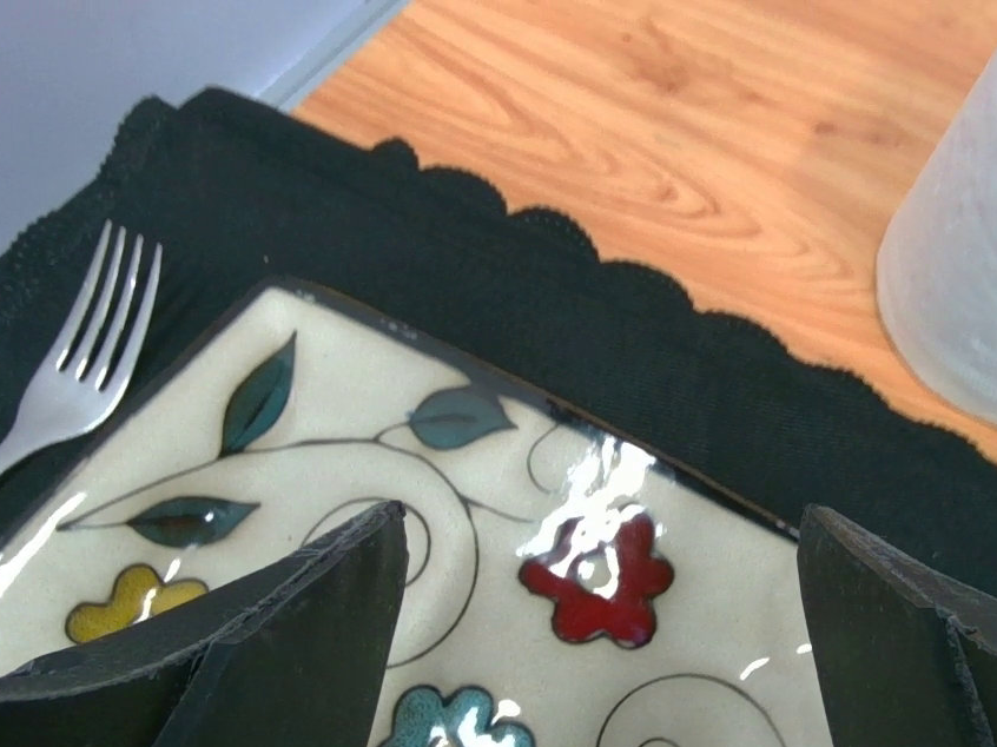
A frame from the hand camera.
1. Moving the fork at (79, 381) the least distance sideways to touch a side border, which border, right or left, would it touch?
left
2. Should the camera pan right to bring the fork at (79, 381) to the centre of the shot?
no
